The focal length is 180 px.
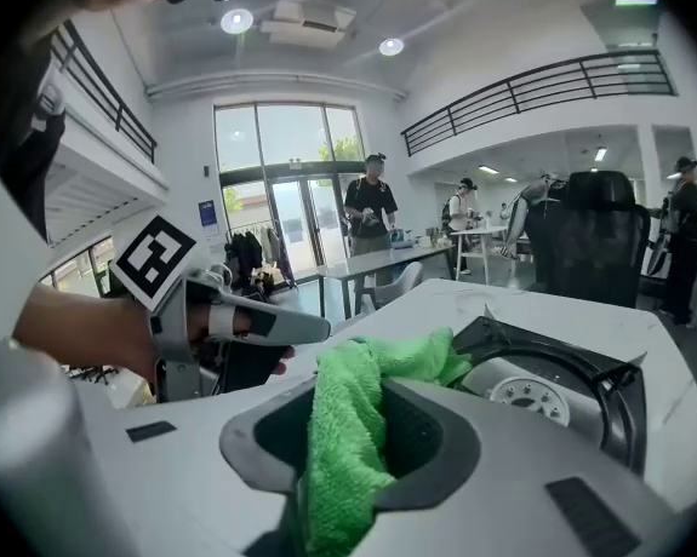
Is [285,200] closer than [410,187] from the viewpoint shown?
Yes

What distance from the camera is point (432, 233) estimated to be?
17.470 ft

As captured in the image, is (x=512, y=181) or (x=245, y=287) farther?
(x=512, y=181)

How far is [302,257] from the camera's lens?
4.17m

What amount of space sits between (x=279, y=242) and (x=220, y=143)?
2.65 metres

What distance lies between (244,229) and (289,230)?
960 mm

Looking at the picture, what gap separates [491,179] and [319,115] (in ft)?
18.09

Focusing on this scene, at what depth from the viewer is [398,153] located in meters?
4.43

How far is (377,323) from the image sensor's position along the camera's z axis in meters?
0.41

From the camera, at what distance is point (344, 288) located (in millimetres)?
1121

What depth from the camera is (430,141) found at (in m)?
3.79

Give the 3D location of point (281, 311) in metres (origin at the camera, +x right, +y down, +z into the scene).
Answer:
(-0.053, 0.026, 0.140)

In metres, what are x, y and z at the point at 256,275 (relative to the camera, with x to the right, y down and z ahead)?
(-1.802, -0.066, 3.381)

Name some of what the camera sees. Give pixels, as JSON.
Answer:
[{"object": "cloth", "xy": [350, 449]}, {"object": "stove", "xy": [549, 394]}]

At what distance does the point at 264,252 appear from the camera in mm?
3334

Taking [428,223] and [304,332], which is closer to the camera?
[304,332]

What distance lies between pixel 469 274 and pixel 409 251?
2006mm

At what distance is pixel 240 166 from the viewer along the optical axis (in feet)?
10.67
